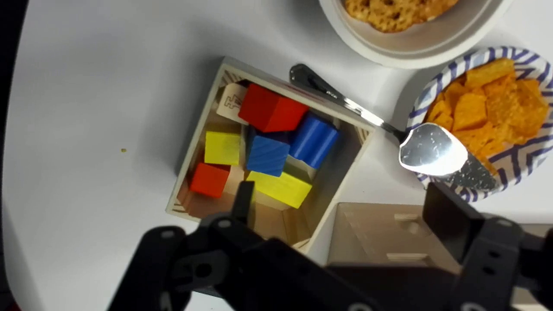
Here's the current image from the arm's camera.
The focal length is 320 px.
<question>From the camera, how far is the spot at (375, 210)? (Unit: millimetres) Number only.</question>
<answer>339</answer>
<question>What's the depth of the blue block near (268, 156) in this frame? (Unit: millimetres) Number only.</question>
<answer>253</answer>
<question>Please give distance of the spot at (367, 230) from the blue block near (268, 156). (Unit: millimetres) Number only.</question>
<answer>126</answer>
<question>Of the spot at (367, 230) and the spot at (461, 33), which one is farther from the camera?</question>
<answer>spot at (367, 230)</answer>
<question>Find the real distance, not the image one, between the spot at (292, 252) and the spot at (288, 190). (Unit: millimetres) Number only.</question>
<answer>207</answer>
